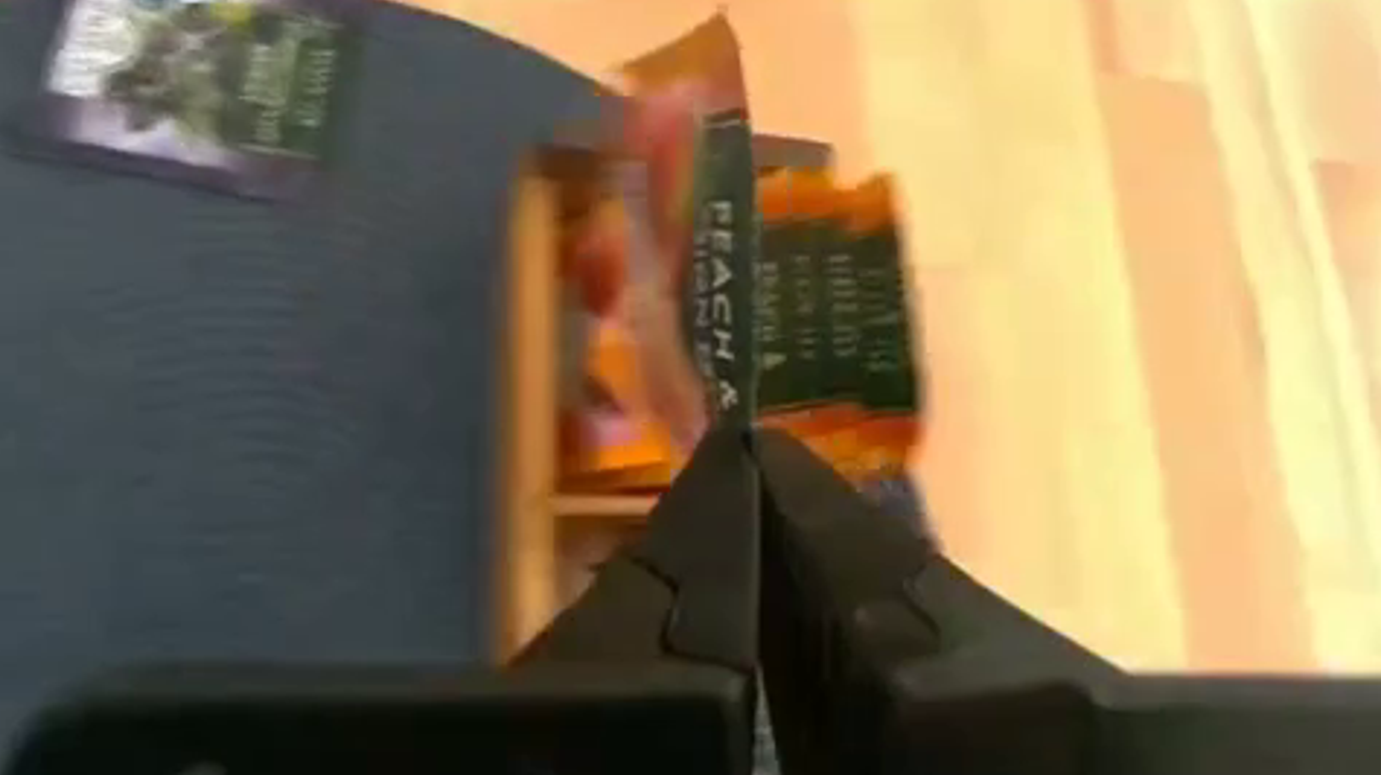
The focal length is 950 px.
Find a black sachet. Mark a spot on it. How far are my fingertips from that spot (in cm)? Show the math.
Where the fingertips would meet: pixel (739, 499), depth ≈ 10.9 cm
Black sachet: pixel (199, 56), depth ≈ 24.8 cm
Ahead = object depth - fingertip depth = 24.8 - 10.9 = 13.9 cm
Right of the fingertips ≈ -12.9 cm
Down from the fingertips ≈ -9.3 cm
Total distance = √(ahead² + right² + down²) = √(13.9² + (-12.9)² + (-9.3)²) = 21.1 cm
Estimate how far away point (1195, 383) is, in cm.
31.3
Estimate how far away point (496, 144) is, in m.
0.27
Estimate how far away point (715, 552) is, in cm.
7.6
